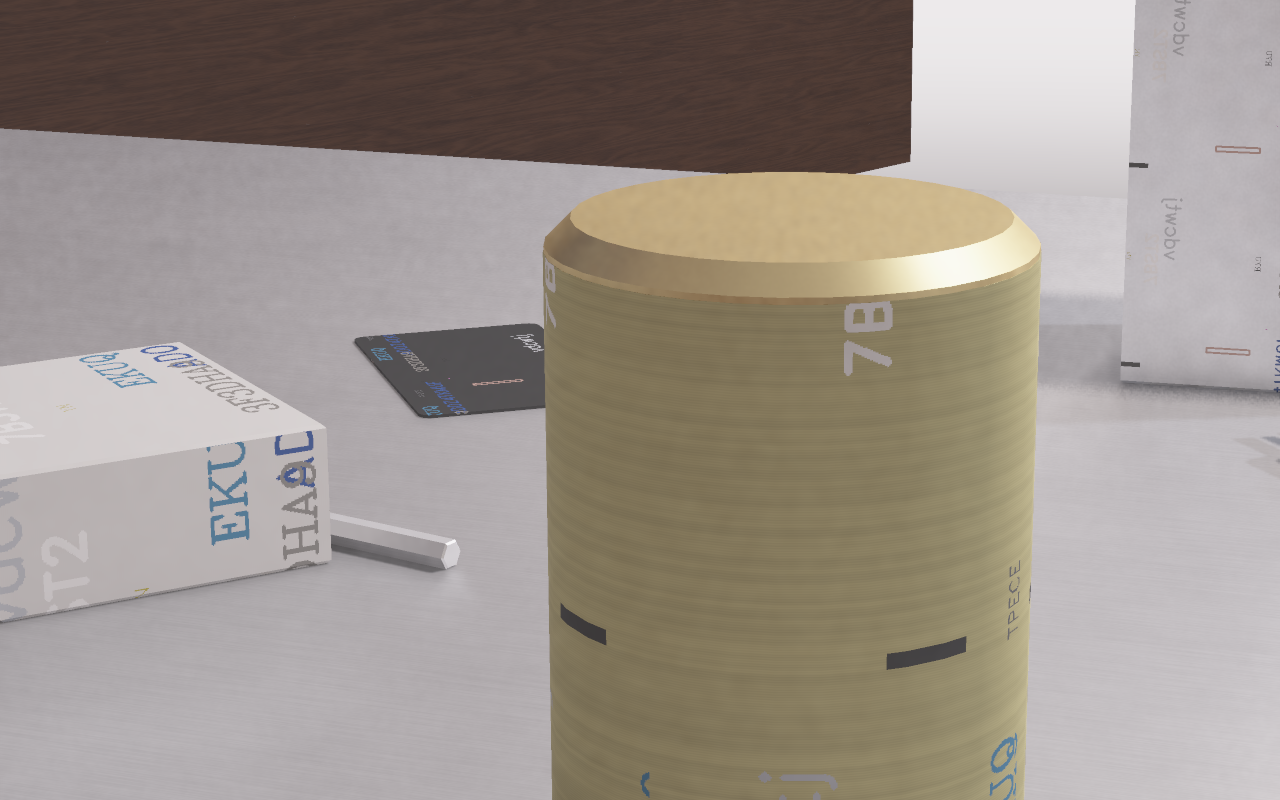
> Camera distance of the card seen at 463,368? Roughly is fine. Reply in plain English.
Close to 76 centimeters.
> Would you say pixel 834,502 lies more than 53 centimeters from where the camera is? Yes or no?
No.
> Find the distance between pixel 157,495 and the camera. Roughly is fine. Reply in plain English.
Somewhere near 58 centimeters.
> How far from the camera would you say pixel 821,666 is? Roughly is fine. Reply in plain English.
Around 40 centimeters.
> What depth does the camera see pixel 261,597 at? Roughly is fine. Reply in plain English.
The depth is 58 centimeters.
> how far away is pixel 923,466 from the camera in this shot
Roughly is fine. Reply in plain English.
Looks like 39 centimeters.
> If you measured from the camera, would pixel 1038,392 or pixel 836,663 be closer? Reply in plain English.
Pixel 836,663 is nearer the lens.
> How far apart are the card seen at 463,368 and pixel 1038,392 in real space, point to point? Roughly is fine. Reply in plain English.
15 centimeters
